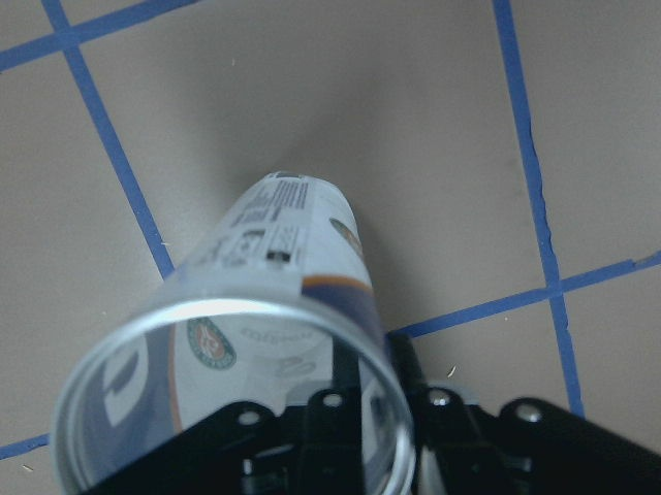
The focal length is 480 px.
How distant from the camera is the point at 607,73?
0.29 metres

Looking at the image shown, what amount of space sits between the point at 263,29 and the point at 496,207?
0.18 meters

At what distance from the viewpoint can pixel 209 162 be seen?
0.960 feet

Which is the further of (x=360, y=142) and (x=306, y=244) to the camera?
(x=360, y=142)

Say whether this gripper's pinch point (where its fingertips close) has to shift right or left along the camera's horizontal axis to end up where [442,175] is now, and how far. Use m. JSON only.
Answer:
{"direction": "right", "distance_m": 0.053}

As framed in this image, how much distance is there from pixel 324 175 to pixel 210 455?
0.725ft

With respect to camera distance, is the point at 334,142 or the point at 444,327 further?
the point at 444,327

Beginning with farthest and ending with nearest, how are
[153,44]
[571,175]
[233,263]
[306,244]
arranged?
[571,175] → [153,44] → [306,244] → [233,263]

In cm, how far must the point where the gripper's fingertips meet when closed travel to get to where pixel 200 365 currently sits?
8.5

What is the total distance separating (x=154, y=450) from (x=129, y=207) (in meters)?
0.23

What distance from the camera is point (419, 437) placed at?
12.3 cm

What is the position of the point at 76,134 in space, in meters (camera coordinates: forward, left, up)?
(0.285, 0.155, 0.066)

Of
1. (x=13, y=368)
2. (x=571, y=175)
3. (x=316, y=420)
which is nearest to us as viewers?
(x=316, y=420)

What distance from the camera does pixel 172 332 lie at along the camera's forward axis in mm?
193

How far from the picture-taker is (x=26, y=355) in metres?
0.32

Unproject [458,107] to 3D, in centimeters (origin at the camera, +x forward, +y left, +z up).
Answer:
(28.9, -7.1, 8.3)

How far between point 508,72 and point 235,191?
178 millimetres

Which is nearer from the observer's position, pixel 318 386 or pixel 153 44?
pixel 318 386

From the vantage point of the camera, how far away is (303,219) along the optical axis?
199 millimetres

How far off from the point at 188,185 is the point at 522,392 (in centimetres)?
26.9

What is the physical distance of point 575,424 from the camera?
102 mm

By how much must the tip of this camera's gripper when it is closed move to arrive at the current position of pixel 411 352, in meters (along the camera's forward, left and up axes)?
(-0.001, -0.012, 0.004)

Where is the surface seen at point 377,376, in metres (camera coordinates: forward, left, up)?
(0.129, -0.010, -0.035)

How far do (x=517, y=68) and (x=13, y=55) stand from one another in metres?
0.29

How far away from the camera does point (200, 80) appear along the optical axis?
28.0cm

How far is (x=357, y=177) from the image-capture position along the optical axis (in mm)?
299

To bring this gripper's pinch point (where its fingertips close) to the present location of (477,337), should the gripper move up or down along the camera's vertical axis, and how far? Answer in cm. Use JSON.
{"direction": "down", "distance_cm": 2.5}
